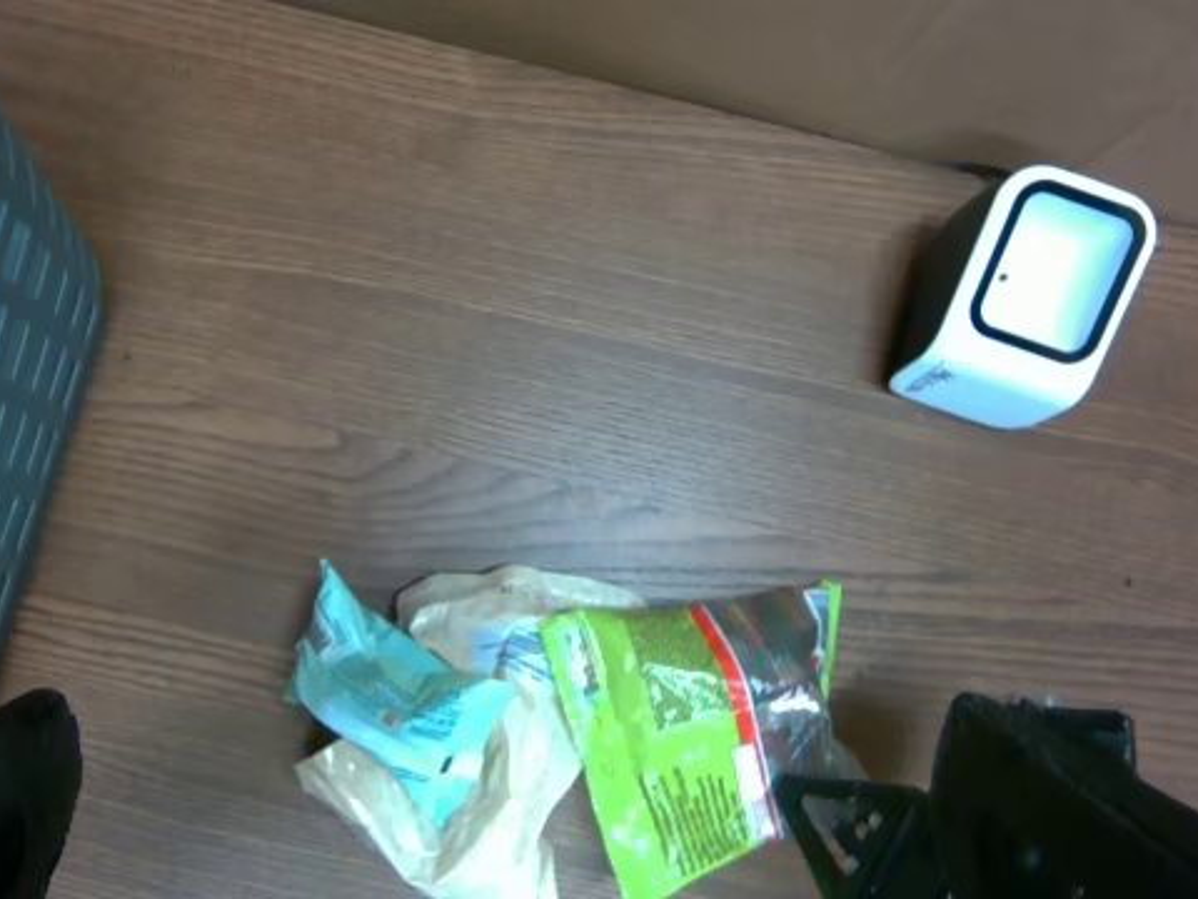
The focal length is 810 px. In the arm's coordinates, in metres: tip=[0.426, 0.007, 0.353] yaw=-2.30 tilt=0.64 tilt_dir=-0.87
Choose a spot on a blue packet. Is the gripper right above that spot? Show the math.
Blue packet: at (418, 710)
Spot straight below the gripper: (426, 628)
Gap right in the image ~ -0.004 m
Gap up in the image ~ -0.034 m
Image right, in the arm's axes = (cos(yaw), sin(yaw)) = (cos(-2.30), sin(-2.30)) = (-0.666, -0.746)
Image up, in the arm's axes = (-sin(yaw), cos(yaw)) = (0.746, -0.666)
Move = gap right * image right + gap up * image up = -0.004 * (-0.666, -0.746) + (-0.034) * (0.746, -0.666) = (-0.023, 0.026) m
New position = tip + move = (0.426, 0.007) + (-0.023, 0.026) = (0.403, 0.033) m
Distance to move = sqrt((-0.023)**2 + 0.026**2) = 0.035 m
Lined up (within 0.02 m)? 0.035 >= 0.02, so no
